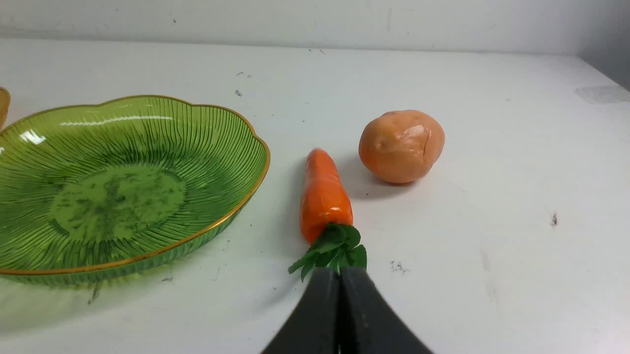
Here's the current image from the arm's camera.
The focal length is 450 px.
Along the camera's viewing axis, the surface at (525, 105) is 57.2cm out.
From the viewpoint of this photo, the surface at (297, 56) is 68.9cm away.
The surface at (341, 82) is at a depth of 61.5cm.
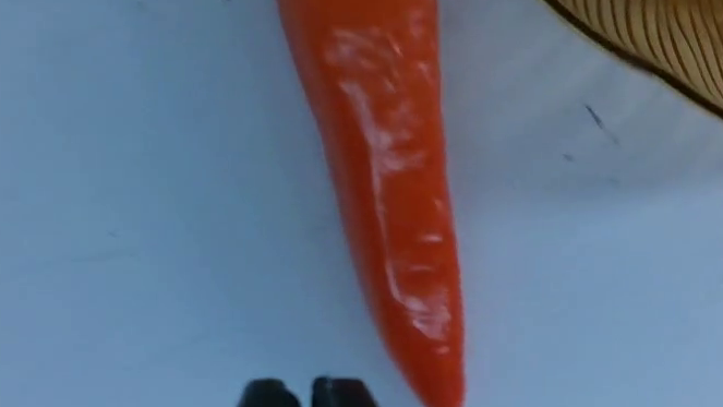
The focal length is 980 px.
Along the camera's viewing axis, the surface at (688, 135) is 28.0cm out.
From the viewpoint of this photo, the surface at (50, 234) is 25.8cm away.
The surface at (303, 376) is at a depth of 26.8cm.
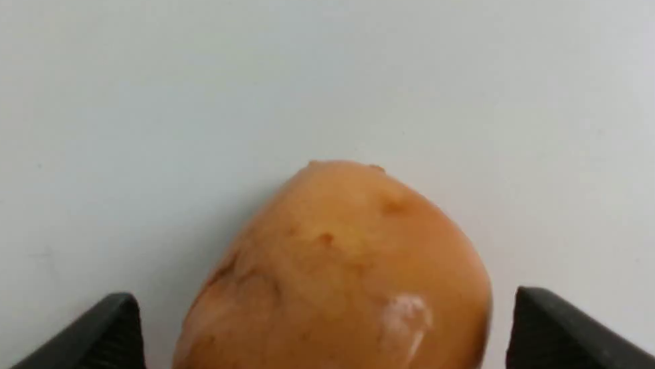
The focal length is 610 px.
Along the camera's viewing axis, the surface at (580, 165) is 14.8cm out.
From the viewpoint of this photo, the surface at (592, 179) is 14.8cm away.
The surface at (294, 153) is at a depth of 16.3cm.
